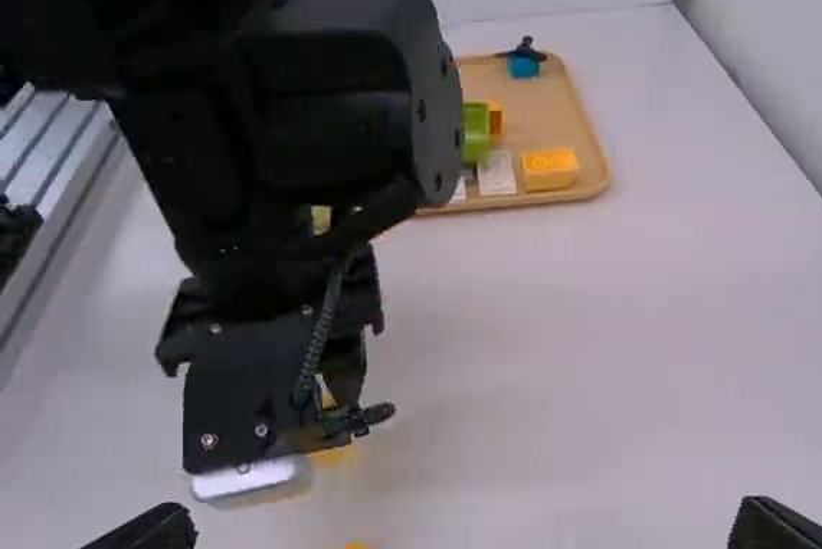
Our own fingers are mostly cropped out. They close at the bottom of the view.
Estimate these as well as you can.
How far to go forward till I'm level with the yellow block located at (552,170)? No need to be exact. 44cm
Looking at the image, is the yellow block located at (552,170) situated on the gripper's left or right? right
